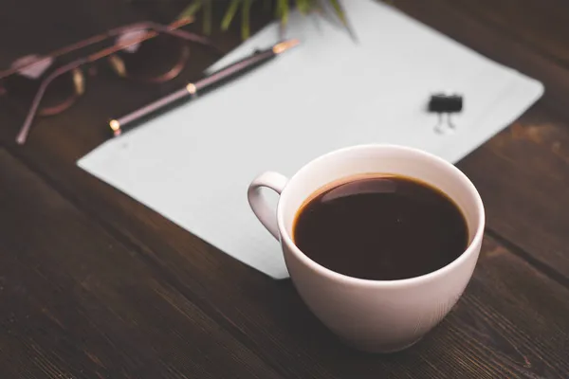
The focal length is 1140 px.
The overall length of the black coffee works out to 3 inches.
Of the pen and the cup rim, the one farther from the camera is the pen.
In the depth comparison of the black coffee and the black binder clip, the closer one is the black coffee.
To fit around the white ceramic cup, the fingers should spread 4 inches.
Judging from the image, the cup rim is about 4 inches long.
